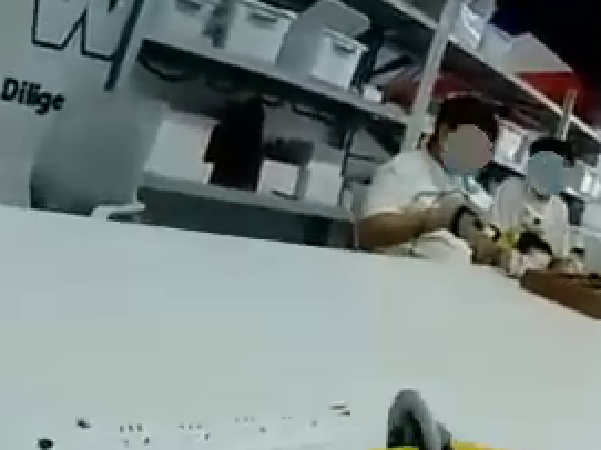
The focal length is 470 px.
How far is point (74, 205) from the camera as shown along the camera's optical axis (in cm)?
148.3

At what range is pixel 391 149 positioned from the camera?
311.6 cm

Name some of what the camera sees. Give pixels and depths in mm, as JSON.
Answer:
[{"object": "white power strip", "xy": [180, 435], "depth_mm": 279}]

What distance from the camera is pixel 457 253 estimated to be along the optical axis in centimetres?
137.6

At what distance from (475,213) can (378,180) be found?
1.275 ft

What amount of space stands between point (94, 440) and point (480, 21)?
2983 millimetres

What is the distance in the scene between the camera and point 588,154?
407.2cm

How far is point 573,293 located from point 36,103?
7.947 feet

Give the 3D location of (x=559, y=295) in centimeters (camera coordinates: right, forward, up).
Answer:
(62.4, 101.1, -17.5)

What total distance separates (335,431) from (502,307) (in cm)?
62.8

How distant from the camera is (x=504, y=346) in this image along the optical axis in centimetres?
60.0

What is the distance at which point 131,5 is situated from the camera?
216.9cm

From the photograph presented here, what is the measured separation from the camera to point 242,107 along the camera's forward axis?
238.1 centimetres

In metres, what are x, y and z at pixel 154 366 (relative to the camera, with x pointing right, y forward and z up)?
(-0.124, 0.359, -0.111)

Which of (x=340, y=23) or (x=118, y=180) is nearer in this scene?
(x=118, y=180)

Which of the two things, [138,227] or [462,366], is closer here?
[462,366]

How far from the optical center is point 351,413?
1.165 feet

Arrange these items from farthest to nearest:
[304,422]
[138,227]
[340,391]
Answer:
[138,227] → [340,391] → [304,422]
